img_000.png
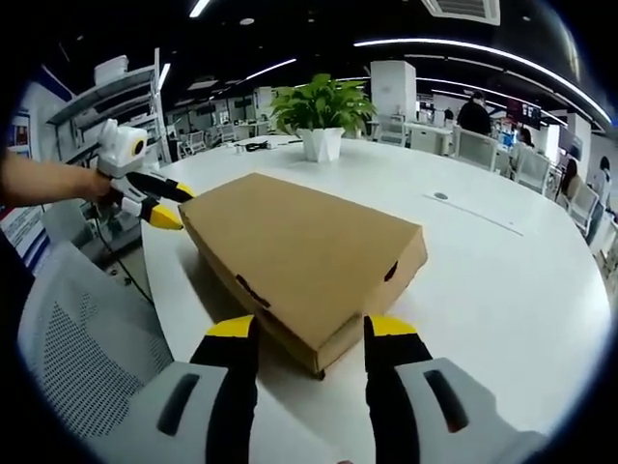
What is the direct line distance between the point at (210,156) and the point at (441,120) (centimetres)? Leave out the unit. 533.1
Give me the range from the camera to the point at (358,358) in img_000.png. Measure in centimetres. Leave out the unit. 16.3
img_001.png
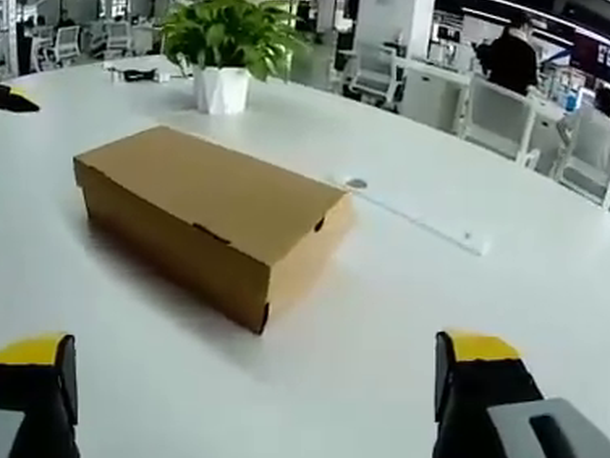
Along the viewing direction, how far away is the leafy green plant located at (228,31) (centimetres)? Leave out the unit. 68.4
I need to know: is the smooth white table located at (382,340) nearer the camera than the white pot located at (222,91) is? Yep
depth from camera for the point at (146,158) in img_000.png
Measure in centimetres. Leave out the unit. 156.8
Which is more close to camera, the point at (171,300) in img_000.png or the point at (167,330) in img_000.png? point at (167,330) in img_000.png
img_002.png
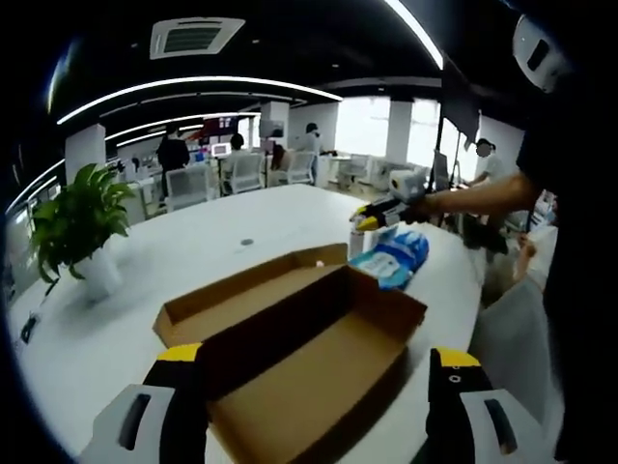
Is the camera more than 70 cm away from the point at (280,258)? Nope
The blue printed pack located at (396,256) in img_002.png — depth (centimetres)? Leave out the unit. 47.5
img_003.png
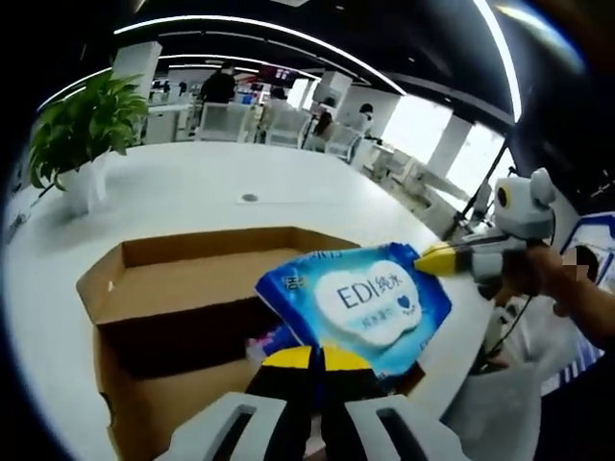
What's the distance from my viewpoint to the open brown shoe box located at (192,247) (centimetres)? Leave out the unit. 26.0
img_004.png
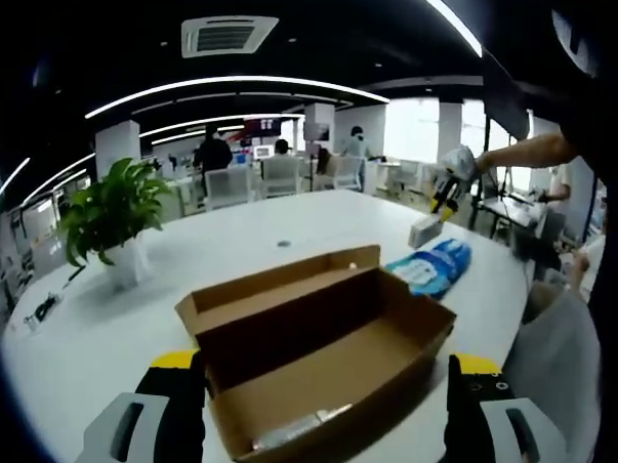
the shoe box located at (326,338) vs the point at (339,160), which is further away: point at (339,160)
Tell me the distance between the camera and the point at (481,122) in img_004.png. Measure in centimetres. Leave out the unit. 289.9
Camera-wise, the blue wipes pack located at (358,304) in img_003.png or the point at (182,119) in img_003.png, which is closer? blue wipes pack located at (358,304) in img_003.png
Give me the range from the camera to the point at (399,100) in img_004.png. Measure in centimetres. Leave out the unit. 431.8
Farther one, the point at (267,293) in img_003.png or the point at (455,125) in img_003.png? point at (455,125) in img_003.png
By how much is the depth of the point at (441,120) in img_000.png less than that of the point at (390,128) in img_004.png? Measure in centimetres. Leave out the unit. 91.8
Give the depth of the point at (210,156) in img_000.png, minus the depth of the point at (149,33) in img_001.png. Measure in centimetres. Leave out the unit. -366.0
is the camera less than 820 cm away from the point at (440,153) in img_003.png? Yep
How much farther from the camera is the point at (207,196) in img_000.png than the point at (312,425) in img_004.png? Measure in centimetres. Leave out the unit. 9.7
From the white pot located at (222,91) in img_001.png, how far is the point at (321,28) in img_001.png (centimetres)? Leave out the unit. 589.1
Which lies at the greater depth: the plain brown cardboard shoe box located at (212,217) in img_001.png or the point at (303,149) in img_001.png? point at (303,149) in img_001.png
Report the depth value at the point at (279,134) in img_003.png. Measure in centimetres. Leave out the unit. 219.0
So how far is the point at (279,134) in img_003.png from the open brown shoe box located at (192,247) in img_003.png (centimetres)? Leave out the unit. 242.8
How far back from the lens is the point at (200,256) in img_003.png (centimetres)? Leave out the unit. 27.0
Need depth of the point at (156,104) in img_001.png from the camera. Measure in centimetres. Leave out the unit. 85.0
